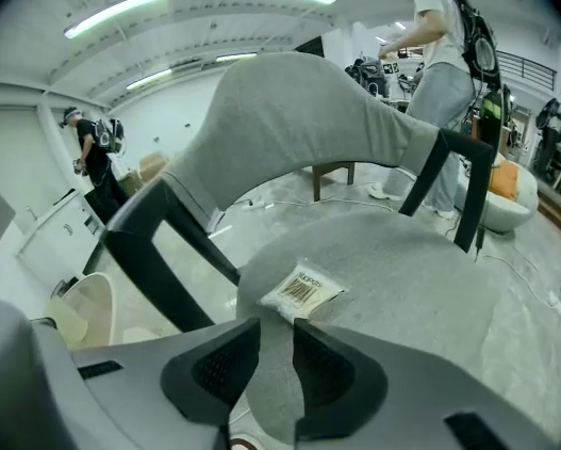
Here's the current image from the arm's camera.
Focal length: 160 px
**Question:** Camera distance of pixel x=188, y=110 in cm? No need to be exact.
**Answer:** Approximately 432 cm.

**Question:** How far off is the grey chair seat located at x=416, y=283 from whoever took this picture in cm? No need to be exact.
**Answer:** Approximately 19 cm.

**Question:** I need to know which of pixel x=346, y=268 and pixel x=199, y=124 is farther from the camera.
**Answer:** Pixel x=199, y=124.

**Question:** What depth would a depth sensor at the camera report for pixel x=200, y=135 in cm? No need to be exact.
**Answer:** Approximately 23 cm.

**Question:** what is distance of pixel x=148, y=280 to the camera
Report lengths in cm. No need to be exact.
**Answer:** Approximately 11 cm.

